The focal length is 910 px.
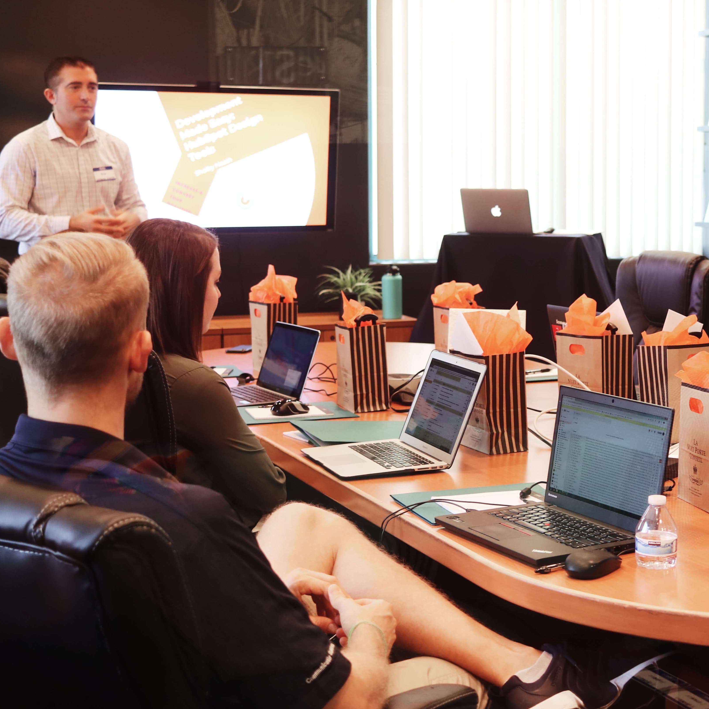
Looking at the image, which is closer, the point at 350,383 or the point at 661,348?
the point at 661,348

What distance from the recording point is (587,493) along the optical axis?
1697 mm

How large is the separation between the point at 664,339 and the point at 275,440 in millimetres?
1016

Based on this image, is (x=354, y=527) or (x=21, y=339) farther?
(x=354, y=527)

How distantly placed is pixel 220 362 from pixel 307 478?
4.80ft

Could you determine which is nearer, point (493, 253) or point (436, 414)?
point (436, 414)

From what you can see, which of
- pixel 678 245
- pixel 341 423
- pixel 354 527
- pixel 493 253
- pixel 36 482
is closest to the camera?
pixel 36 482

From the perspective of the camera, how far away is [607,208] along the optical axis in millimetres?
6053

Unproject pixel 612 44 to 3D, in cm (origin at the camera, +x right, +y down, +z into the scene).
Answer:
(171, -205, 590)

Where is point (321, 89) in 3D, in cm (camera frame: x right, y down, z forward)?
(-19, -155, 525)

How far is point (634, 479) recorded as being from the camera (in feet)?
5.27

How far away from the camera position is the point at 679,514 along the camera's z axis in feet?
5.59

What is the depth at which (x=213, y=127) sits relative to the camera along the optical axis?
4.96 m

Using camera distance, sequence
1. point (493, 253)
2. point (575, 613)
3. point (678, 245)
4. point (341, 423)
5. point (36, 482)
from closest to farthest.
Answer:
point (36, 482), point (575, 613), point (341, 423), point (493, 253), point (678, 245)

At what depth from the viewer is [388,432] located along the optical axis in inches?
94.3

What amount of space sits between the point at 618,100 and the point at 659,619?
17.4ft

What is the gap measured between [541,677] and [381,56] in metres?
4.52

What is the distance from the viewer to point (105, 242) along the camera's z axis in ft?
3.72

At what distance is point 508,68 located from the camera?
5.69m

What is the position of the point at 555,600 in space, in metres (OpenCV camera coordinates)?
(0.31, 0.38, 1.40)

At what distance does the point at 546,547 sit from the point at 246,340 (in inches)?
137

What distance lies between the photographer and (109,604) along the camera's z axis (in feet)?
2.58

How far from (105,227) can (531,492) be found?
270 cm
